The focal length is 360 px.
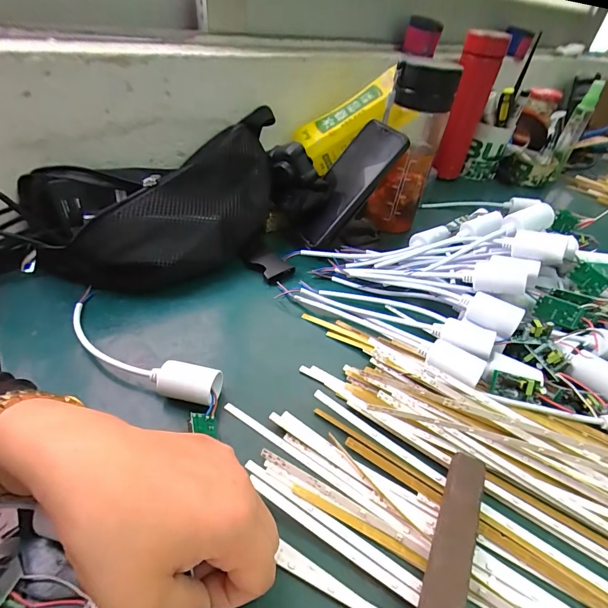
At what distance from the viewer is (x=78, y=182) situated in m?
0.36

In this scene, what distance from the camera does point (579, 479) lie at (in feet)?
0.84

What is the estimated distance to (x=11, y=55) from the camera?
324 mm

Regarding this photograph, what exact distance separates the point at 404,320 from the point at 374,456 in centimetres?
14.2

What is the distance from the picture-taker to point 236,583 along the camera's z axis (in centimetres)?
17.8

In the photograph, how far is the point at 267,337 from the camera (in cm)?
34.8

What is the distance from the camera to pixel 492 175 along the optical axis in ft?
2.25

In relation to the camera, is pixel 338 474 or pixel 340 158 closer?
pixel 338 474

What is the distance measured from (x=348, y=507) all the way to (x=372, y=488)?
0.02 meters

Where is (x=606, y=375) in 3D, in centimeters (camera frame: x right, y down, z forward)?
(25.4, 6.0, 30.5)

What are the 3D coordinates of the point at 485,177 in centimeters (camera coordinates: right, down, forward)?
(34.0, -23.8, 68.4)

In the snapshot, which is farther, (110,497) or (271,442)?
(271,442)

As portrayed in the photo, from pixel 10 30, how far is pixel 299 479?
0.47m

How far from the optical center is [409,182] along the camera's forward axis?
1.520 ft

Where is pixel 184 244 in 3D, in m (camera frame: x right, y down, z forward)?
(-0.119, -0.059, 0.361)

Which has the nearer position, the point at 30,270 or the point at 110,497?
the point at 110,497

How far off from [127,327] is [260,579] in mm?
246

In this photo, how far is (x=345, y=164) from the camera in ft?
1.47

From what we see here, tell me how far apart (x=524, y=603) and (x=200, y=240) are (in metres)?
0.37

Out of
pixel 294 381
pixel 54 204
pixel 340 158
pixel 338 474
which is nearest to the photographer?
pixel 338 474

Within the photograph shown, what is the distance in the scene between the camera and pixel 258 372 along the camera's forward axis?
0.32 m

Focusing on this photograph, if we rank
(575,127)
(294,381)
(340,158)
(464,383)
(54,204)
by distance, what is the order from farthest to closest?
(575,127), (340,158), (54,204), (294,381), (464,383)

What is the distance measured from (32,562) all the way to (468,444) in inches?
11.05
